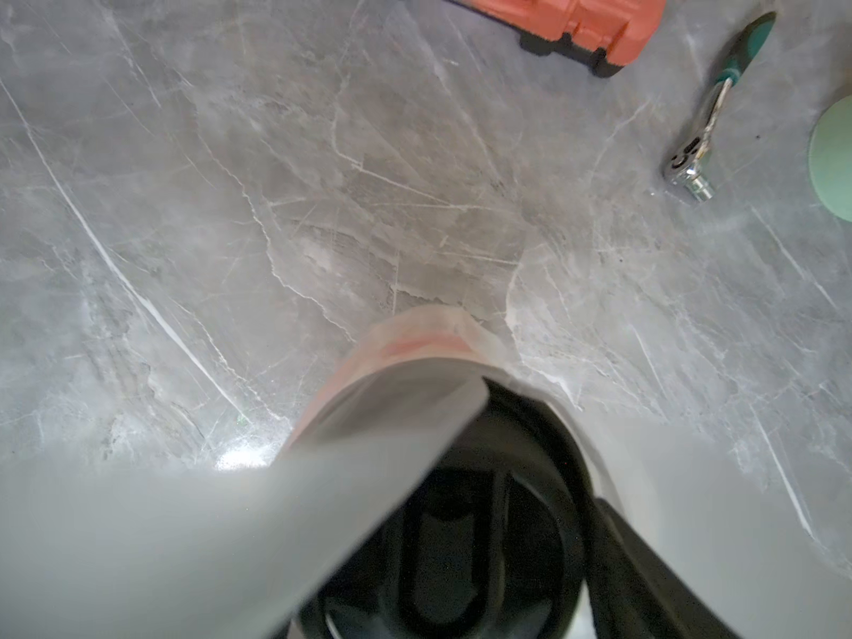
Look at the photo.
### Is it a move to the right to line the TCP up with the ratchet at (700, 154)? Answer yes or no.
yes

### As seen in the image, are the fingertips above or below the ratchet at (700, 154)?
In the image, the fingertips are below the ratchet at (700, 154).

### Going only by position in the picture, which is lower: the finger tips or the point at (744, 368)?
The finger tips are lower in the picture.

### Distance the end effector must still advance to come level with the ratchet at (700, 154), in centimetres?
24.9 cm more.

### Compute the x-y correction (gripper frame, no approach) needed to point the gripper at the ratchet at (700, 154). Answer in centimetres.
Go 20.9 cm right and 7.0 cm up.

